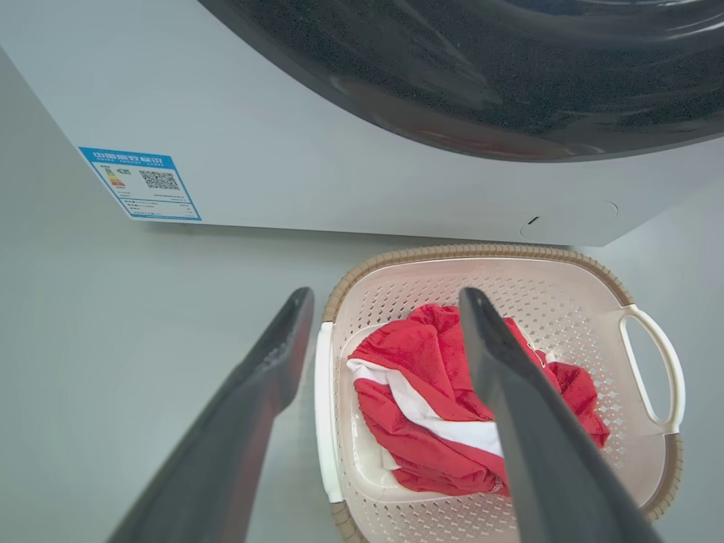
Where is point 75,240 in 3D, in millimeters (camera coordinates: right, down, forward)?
(-306, -33, 403)

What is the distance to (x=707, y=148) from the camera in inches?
12.71

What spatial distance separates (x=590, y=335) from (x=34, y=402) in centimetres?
53.5

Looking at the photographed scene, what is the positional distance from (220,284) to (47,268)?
170 mm

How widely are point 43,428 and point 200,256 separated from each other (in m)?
0.21

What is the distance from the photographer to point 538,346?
0.40 meters

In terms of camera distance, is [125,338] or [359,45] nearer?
[359,45]

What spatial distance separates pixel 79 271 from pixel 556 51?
470 mm

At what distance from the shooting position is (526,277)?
0.39m

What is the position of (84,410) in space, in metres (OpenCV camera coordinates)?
(-0.255, 0.128, 0.338)

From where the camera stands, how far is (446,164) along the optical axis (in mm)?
338

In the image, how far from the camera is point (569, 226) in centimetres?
45.6

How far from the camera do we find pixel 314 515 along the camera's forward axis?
13.37 inches

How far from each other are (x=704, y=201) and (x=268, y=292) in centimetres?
88.4

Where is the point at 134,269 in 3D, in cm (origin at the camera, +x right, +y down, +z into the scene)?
(-24.5, -0.2, 40.7)

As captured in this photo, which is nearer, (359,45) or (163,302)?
(359,45)

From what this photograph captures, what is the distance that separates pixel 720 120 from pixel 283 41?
30.7cm

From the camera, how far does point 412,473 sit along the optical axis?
0.32m

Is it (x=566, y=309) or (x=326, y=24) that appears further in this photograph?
(x=566, y=309)

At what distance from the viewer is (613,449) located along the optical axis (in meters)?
0.31

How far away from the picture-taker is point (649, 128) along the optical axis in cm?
25.9
